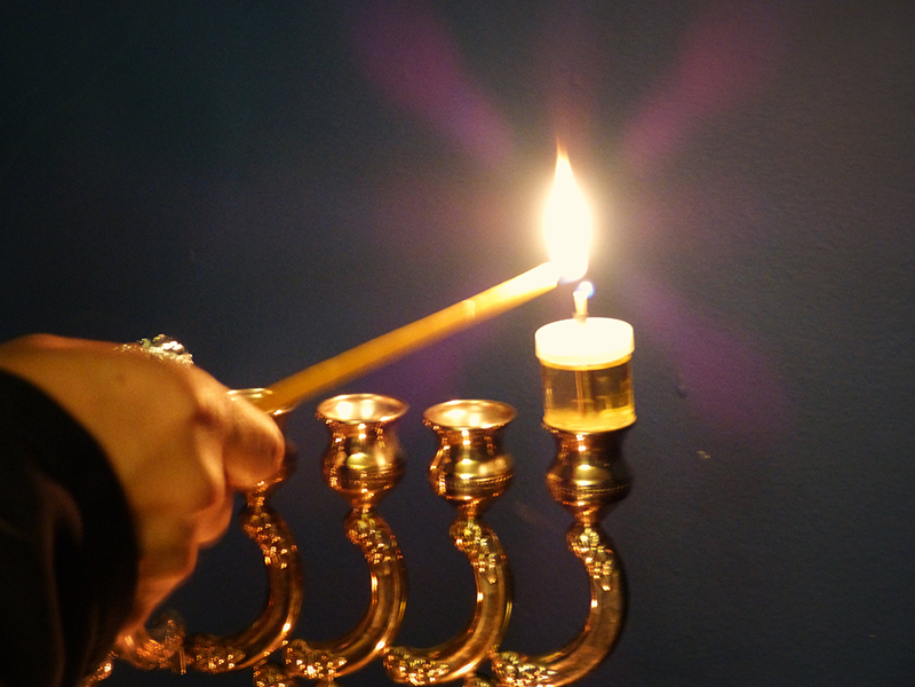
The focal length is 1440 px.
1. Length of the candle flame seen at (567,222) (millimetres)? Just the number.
40
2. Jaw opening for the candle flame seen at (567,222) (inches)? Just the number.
0.6
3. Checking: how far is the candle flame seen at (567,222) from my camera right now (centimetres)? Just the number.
43.2
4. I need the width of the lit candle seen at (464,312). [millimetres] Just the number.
7
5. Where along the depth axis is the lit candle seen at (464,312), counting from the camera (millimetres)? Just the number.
382
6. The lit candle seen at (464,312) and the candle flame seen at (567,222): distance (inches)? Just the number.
2.6
